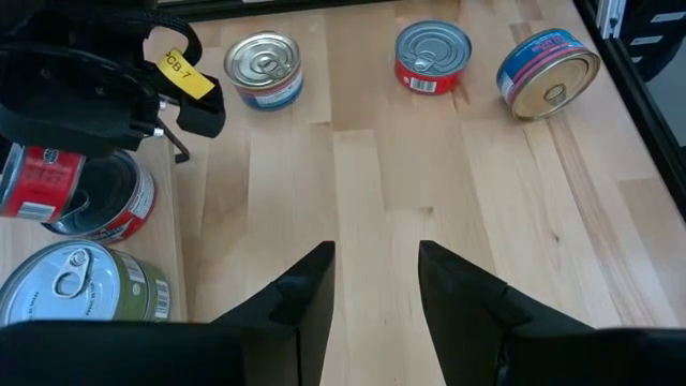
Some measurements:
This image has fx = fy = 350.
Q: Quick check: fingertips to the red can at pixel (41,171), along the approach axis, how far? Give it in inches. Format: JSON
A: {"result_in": 4.1}
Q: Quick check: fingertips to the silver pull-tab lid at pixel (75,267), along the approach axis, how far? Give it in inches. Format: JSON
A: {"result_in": 4.1}
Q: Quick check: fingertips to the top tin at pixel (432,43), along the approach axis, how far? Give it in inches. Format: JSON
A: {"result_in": 13.1}
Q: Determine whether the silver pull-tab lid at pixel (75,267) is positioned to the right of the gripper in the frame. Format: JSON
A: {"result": false}
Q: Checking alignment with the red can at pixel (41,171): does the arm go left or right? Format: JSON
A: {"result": "left"}
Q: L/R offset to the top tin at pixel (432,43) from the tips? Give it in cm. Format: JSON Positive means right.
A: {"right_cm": 8.7}
